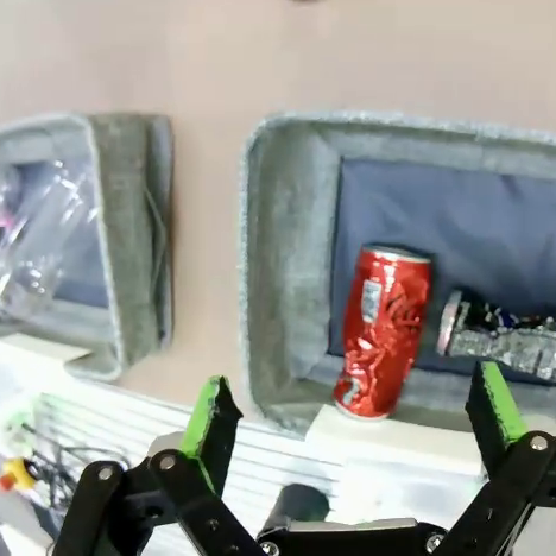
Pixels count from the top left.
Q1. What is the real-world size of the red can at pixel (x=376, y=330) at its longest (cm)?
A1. 12.4 centimetres

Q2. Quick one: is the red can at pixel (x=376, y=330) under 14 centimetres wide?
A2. yep

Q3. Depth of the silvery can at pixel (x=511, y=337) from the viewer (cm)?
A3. 28.3 centimetres

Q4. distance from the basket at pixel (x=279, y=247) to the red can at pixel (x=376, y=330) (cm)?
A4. 9.2 centimetres

